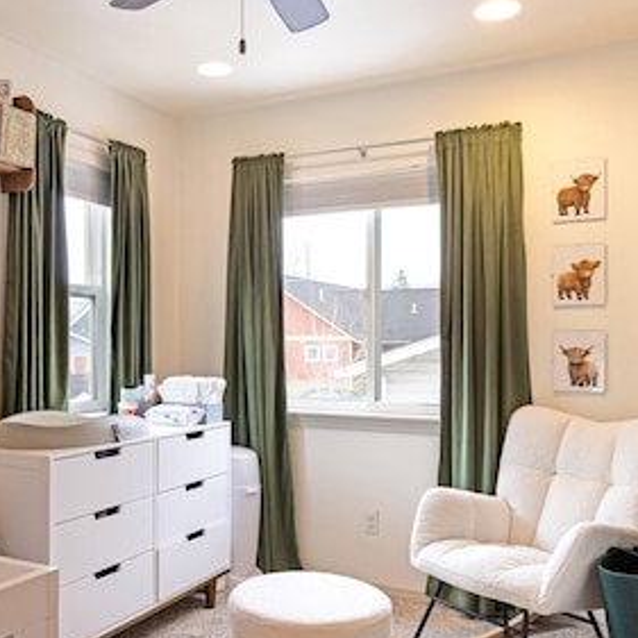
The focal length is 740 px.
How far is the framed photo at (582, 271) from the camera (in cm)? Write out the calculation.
Edges: (579, 244), (579, 307)
Actual size ~ 26.7 cm
Size in pixels = 307 - 244 = 63 px
Distance = focal length * actual size / size in pixels = 740 * 26.7 / 63 = 313.6 cm
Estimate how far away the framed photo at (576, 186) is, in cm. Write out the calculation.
Edges: (579, 159), (579, 222)
Actual size ~ 26.6 cm
Size in pixels = 222 - 159 = 63 px
Distance = focal length * actual size / size in pixels = 740 * 26.6 / 63 = 312.4 cm
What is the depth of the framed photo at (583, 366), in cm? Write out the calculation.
Edges: (579, 330), (579, 393)
Actual size ~ 26.5 cm
Size in pixels = 393 - 330 = 63 px
Distance = focal length * actual size / size in pixels = 740 * 26.5 / 63 = 311.3 cm
